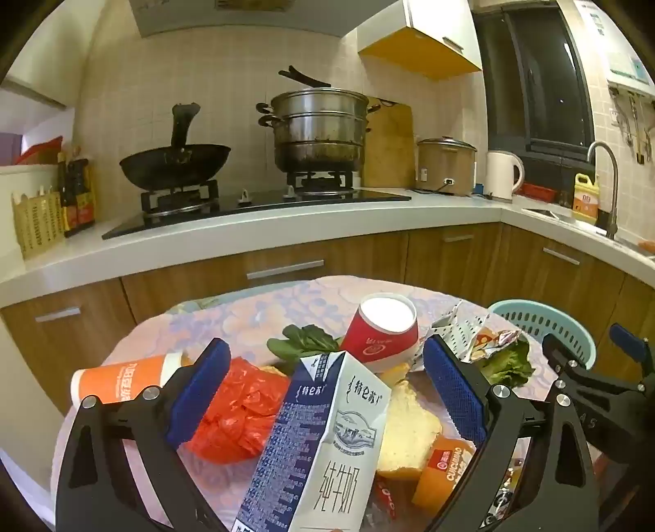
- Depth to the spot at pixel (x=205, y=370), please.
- The camera's distance to the spot at pixel (x=205, y=370) comes out to 83mm.
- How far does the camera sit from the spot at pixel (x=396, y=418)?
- The camera sees the spot at pixel (x=396, y=418) at a depth of 164mm.
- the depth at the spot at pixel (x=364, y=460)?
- The image puts the spot at pixel (x=364, y=460) at a depth of 109mm.
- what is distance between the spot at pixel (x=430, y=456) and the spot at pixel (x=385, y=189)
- distance from the spot at pixel (x=430, y=456) to the spot at pixel (x=385, y=189) is roughly 1021mm
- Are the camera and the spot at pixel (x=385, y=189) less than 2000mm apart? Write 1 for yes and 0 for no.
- 1
